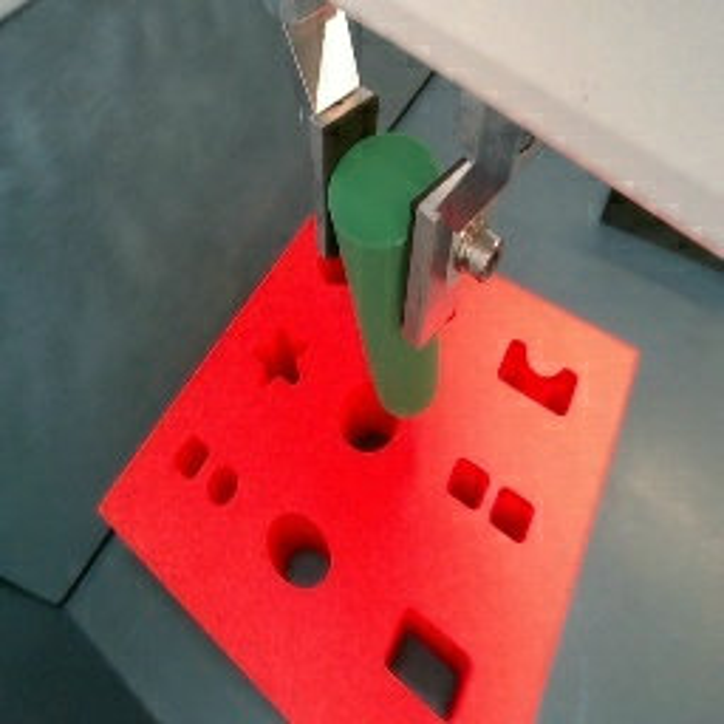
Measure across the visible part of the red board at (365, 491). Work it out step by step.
Physical size ≈ 24.2 cm
Opposite edges: (154, 430), (580, 553)
Apparent size = √((580 − 154)² + (553 − 430)²) = 443 px
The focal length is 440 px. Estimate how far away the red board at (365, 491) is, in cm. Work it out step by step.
Depth = focal length × physical size / apparent size = 440 × 24.2 / 443 = 24.0 cm
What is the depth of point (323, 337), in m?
0.287
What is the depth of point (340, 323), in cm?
29.1
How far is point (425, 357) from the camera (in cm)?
17.0
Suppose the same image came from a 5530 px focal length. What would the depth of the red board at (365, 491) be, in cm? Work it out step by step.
Depth = focal length × physical size / apparent size = 5530 × 24.2 / 443 = 302.1 cm
